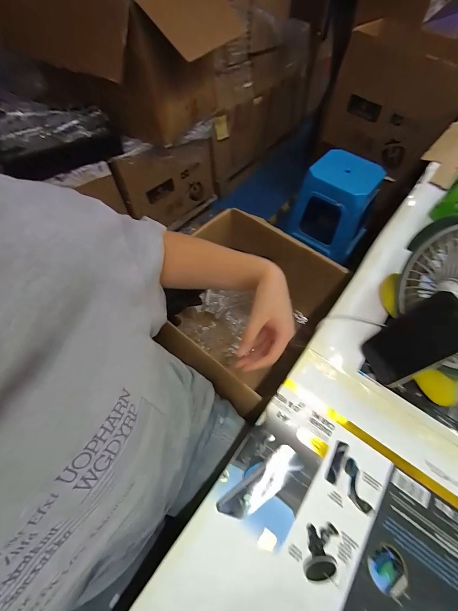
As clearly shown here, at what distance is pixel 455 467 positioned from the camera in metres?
0.318

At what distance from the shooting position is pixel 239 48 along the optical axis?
1291mm

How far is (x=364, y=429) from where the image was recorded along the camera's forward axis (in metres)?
0.349

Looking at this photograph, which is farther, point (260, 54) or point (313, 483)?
point (260, 54)

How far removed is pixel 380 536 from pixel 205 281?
38.9 centimetres

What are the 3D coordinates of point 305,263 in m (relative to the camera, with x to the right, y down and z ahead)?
(0.216, -0.115, 0.701)

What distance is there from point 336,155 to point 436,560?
135.4 centimetres

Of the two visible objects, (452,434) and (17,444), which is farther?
(452,434)

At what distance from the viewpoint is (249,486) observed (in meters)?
0.319

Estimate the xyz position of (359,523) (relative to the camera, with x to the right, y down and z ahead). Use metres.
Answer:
(0.156, 0.258, 0.293)

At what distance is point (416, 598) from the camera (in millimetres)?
258

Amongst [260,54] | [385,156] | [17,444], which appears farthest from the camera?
[260,54]

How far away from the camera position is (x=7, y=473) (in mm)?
183

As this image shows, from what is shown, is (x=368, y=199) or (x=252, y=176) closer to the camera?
(x=368, y=199)

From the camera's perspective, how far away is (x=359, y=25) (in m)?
1.057

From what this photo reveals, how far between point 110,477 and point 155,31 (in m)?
1.174

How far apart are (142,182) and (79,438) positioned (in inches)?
48.68

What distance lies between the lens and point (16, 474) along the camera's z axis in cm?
18.6

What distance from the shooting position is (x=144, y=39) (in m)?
0.887

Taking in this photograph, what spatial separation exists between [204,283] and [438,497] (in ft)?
1.377

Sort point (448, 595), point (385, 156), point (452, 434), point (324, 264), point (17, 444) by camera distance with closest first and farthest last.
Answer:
point (17, 444) < point (448, 595) < point (452, 434) < point (324, 264) < point (385, 156)

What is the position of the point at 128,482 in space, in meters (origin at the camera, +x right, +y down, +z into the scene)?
(-0.091, 0.166, 0.252)

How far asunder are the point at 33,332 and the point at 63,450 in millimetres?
98
